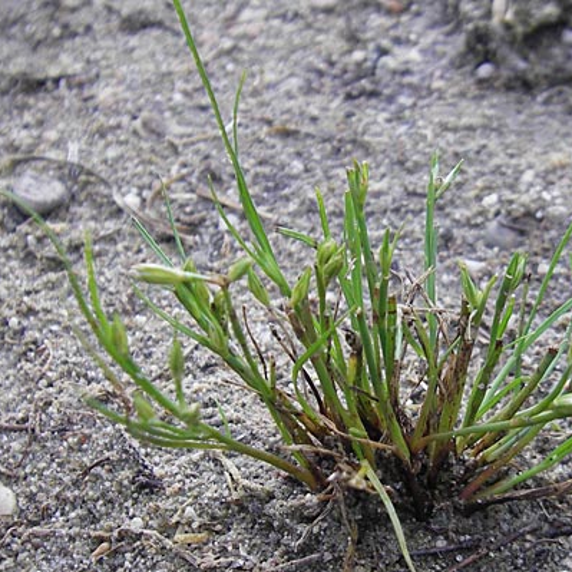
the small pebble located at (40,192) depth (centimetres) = 25.9
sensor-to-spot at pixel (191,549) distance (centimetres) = 20.9
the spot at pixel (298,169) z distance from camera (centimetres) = 26.6
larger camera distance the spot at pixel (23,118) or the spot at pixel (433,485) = spot at pixel (23,118)
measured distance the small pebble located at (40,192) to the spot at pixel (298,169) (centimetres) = 5.2
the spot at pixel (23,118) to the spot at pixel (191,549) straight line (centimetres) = 11.4
